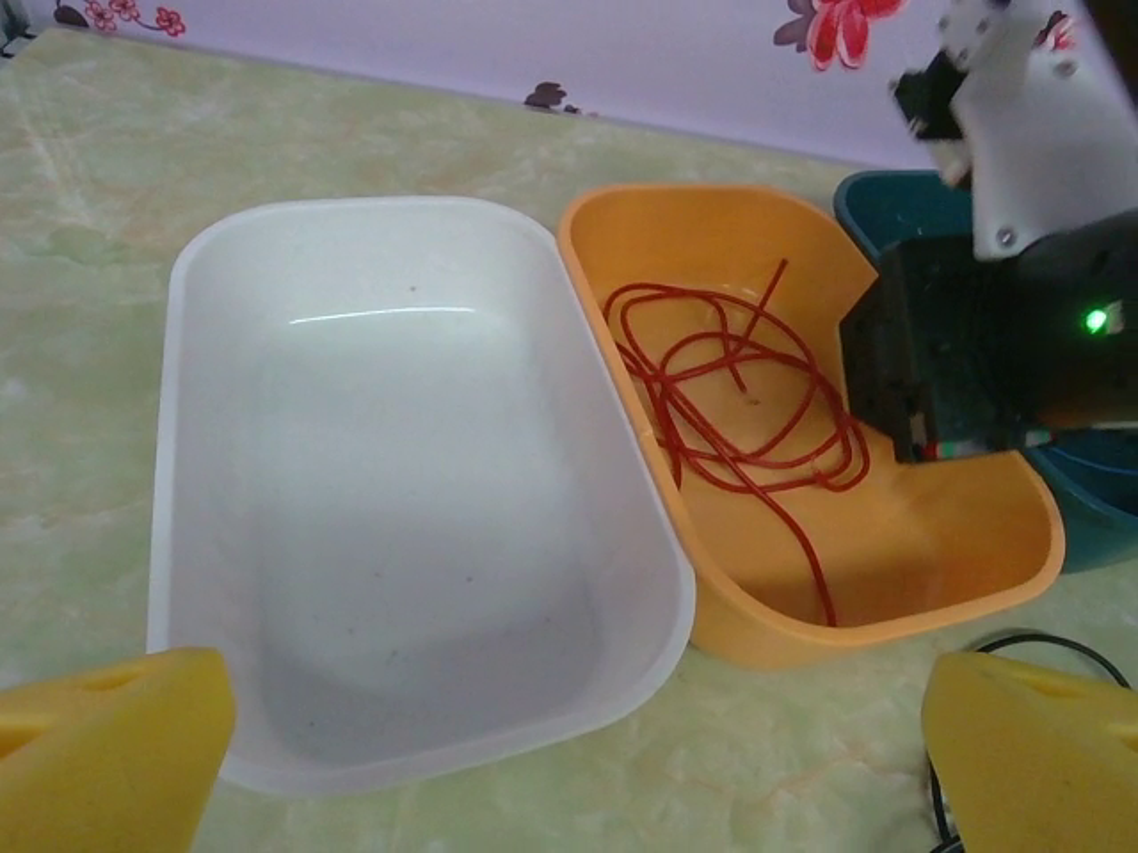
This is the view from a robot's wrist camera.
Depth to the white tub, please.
Roughly 29.0 centimeters
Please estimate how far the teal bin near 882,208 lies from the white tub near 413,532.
Roughly 33.5 centimeters
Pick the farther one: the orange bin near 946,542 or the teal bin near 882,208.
The teal bin
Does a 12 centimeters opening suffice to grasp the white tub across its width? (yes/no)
No
